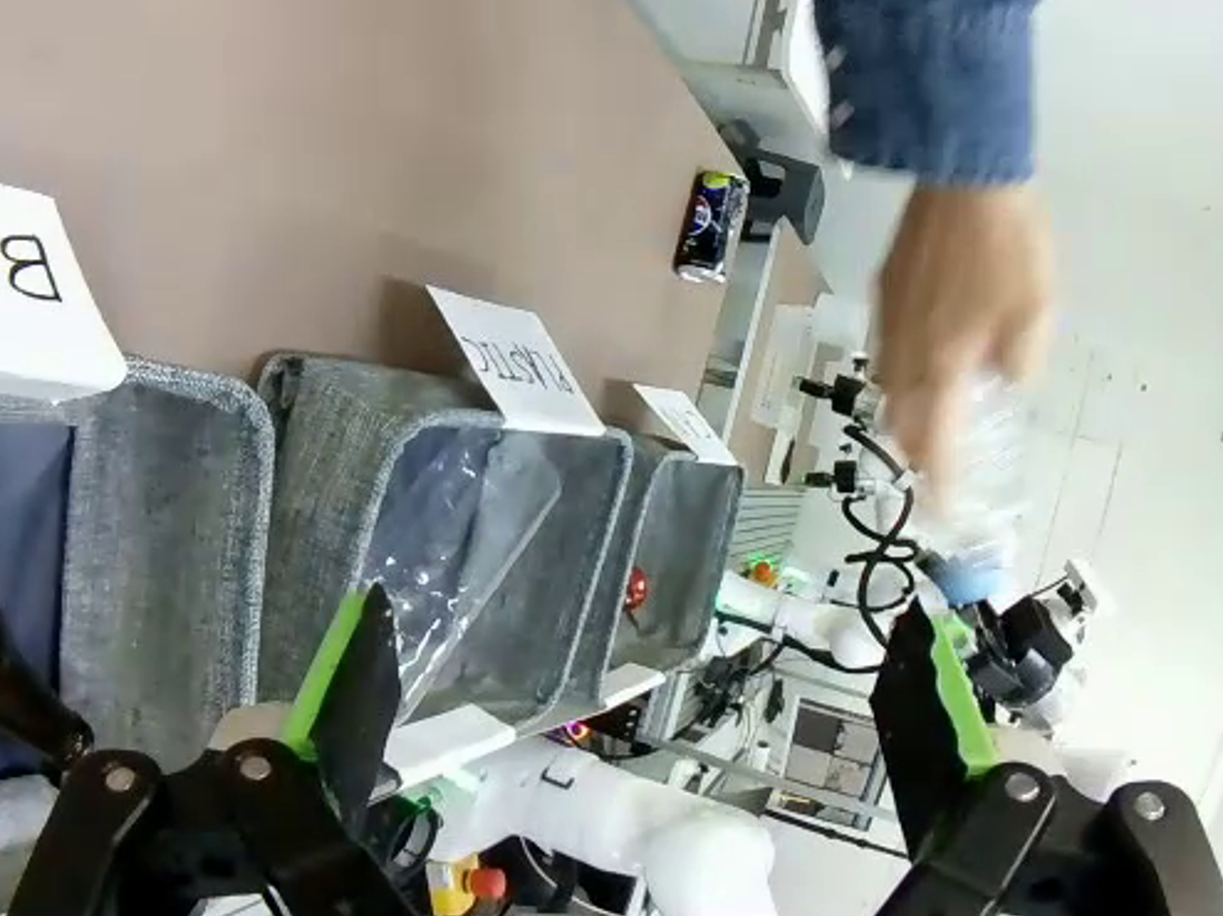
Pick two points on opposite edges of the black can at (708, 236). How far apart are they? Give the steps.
Physical span ≈ 11.9 cm
Edges: (697, 281), (724, 173)
Span in pixels = sqrt((724 - 697)^2 + (281 - 173)^2) = 111 px
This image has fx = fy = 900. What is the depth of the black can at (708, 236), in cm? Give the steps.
Depth = focal length * physical span / span in pixels = 900 * 11.9 / 111 = 96.5 cm
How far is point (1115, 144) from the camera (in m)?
2.827
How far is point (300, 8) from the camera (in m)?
0.401
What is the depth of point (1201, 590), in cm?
291.3
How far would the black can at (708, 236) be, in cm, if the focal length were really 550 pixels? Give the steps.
Depth = focal length * physical span / span in pixels = 550 * 11.9 / 111 = 59.0 cm
